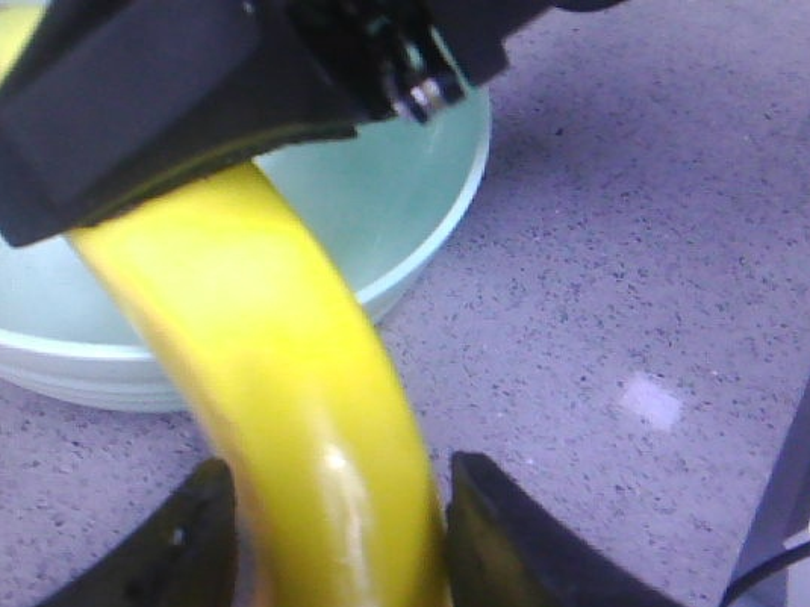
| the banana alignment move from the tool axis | Left 0.6 inches, up 1.4 inches |
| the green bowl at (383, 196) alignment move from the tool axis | Right 0.8 inches, up 0.9 inches |
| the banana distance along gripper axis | 0.6 inches |
